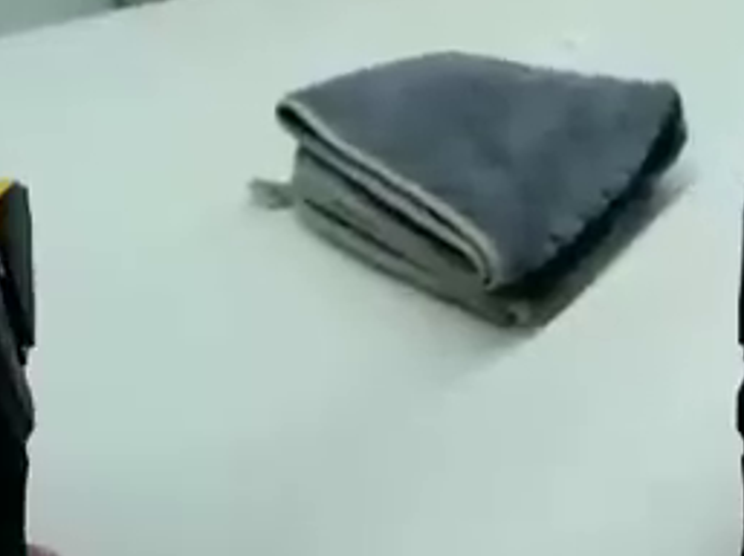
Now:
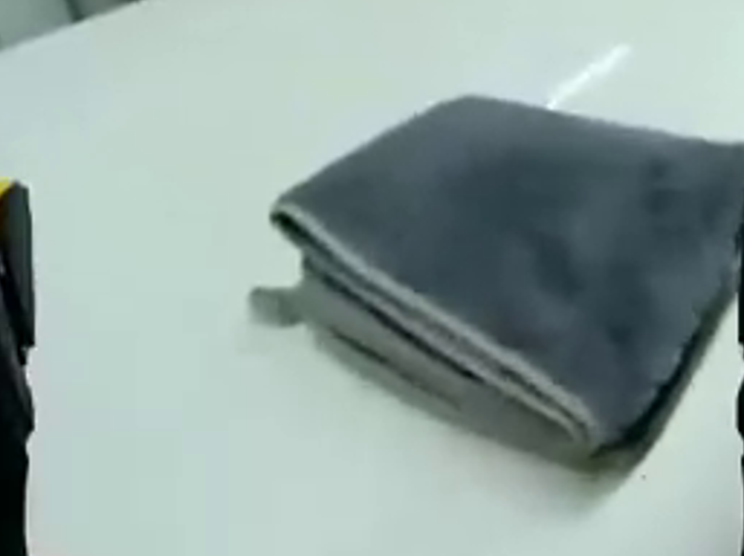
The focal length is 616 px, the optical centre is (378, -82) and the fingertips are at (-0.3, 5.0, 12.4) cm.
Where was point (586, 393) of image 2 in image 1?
[496, 236]
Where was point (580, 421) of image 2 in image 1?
[486, 256]
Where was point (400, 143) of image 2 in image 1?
[389, 71]
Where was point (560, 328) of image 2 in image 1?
[484, 191]
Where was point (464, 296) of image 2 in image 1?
[415, 165]
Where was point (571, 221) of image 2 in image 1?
[508, 124]
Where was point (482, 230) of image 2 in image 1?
[438, 125]
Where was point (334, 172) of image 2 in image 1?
[332, 82]
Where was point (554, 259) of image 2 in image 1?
[490, 147]
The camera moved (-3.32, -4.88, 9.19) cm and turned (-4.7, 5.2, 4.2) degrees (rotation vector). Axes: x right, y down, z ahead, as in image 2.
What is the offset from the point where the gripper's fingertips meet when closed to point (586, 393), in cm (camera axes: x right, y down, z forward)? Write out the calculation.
In image 1: (496, 236)
Lens distortion: too large to triangulate
Depth by eye ≈ 15.0 cm
Right of the camera ≈ 6.9 cm
Down from the camera ≈ 15.8 cm
Offset = (right, down, depth) − fingertips = (6.9, 15.8, 15.0) − (-0.3, 5.0, 12.4) = (7.2, 10.8, 2.6) cm
Would the fingertips close on that exact spot? no
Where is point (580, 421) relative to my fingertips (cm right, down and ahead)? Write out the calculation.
In image 1: (486, 256)
Lens distortion: too large to triangulate
Depth by eye ≈ 14.2 cm
Right of the camera ≈ 6.6 cm
Down from the camera ≈ 16.4 cm
Offset = (right, down, depth) − fingertips = (6.6, 16.4, 14.2) − (-0.3, 5.0, 12.4) = (6.9, 11.4, 1.8) cm
Would the fingertips close on that exact spot? no
